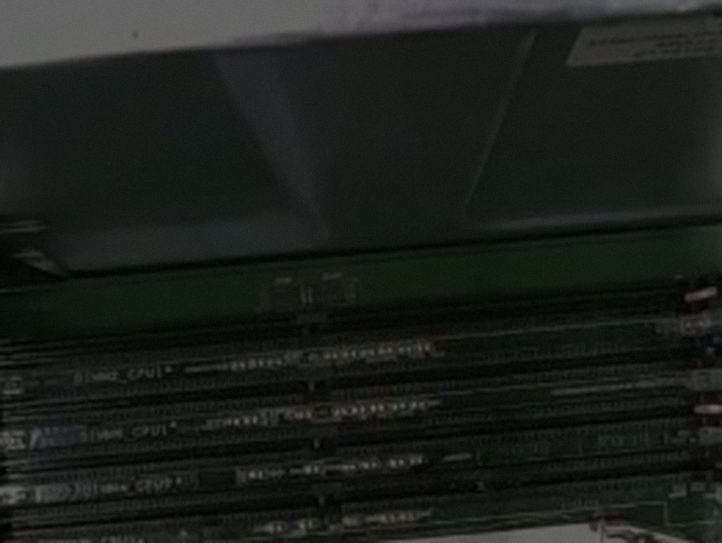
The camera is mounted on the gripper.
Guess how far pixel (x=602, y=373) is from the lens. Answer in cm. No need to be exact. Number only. 20
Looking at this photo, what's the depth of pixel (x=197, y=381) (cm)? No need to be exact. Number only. 20
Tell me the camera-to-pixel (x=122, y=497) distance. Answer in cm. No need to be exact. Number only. 20
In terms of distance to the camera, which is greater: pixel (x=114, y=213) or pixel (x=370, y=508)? pixel (x=370, y=508)
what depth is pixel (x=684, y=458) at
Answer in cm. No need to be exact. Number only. 20
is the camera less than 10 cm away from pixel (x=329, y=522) no
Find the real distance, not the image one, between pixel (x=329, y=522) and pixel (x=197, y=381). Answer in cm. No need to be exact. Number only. 4
